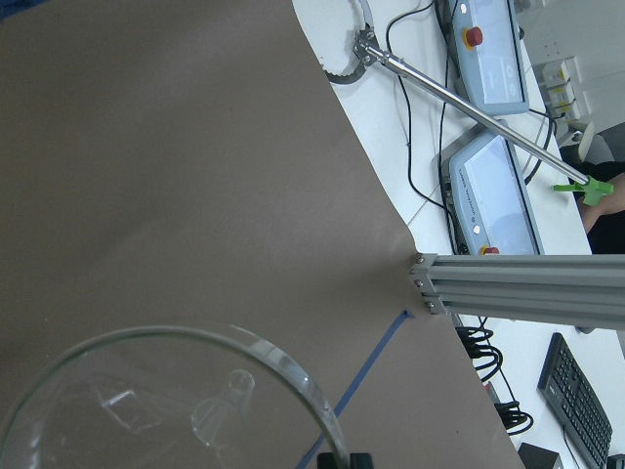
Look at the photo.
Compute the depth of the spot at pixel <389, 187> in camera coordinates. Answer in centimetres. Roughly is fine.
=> 64cm.
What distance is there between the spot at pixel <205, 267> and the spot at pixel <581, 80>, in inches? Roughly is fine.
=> 88in.
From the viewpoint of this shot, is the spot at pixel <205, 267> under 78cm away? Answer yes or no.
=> Yes.
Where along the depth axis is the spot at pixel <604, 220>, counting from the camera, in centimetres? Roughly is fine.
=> 133cm.
